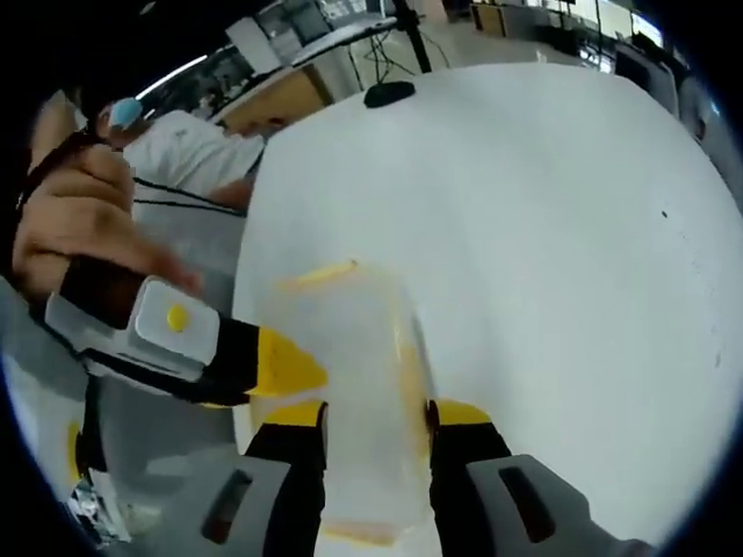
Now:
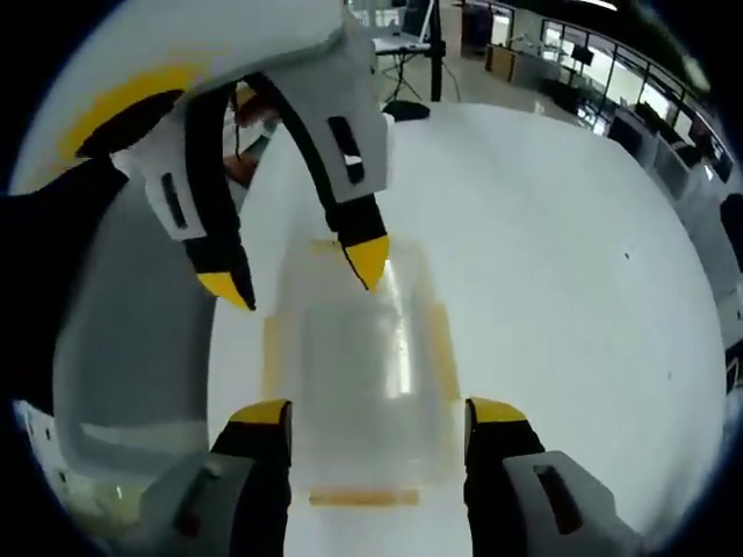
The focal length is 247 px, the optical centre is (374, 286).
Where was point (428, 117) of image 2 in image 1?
[414, 95]
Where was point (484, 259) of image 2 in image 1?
[486, 256]
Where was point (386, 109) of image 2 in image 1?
[366, 98]
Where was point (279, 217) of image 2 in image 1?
[271, 244]
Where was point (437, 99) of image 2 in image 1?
[428, 70]
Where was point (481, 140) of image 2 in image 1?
[474, 108]
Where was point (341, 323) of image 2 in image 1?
[334, 351]
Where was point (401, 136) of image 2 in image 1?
[385, 124]
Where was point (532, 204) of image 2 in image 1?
[542, 173]
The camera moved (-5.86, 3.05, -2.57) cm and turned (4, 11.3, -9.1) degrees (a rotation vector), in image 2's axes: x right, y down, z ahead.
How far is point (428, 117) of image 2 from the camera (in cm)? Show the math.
In image 1: (414, 95)
Lens distortion: too large to triangulate
Depth ≈ 42.1 cm
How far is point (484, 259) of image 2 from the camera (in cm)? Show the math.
In image 1: (486, 256)
Lens distortion: too large to triangulate
Depth ≈ 24.9 cm
